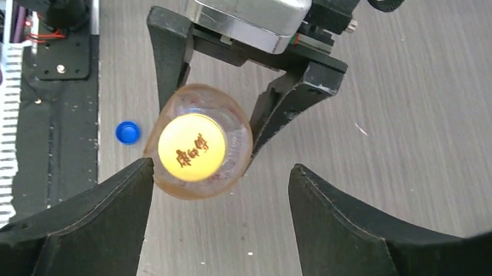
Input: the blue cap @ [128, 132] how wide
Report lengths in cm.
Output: 3.2 cm.
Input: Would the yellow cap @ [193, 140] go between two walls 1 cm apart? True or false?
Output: False.
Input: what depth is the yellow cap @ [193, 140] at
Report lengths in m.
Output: 0.145 m.
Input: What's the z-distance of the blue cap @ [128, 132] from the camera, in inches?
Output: 17.4 in.
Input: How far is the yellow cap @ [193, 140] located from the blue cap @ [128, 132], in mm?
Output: 318 mm.
